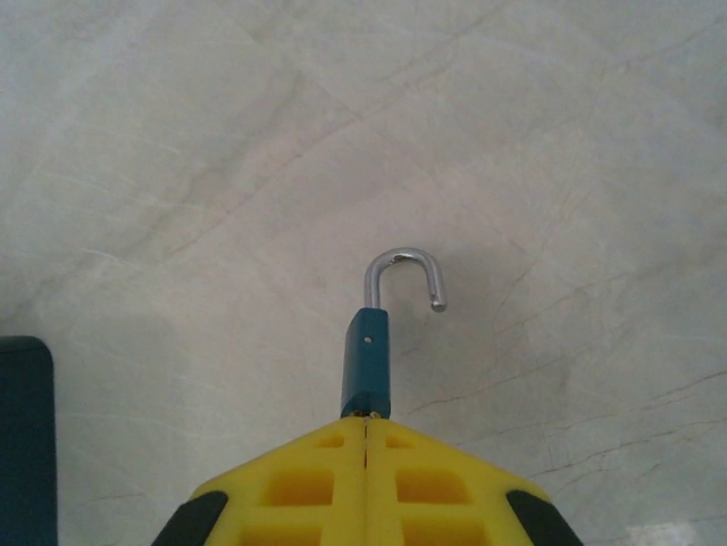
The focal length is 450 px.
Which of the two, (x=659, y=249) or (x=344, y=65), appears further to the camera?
(x=344, y=65)

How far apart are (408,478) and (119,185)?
5.78 inches

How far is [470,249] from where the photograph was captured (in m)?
0.13

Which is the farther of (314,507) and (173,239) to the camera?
(173,239)

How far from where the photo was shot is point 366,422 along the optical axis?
0.286 feet

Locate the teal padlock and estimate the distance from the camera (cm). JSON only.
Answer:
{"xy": [367, 355], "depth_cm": 10.4}

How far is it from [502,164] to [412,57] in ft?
0.14

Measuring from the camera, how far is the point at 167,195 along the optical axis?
15.7cm

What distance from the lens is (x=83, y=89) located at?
0.548ft

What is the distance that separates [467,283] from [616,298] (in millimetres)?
40

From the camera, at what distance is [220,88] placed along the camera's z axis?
0.15m

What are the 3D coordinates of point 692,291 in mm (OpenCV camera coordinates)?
(89, 5, 117)

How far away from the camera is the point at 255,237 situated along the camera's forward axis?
0.487 ft

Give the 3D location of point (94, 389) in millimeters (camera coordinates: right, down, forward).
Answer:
(-97, 42, 163)

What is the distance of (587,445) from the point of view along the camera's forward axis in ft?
0.40

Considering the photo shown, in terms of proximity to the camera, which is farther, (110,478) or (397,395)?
(110,478)

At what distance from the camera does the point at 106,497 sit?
162 mm

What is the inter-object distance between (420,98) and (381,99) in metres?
0.01
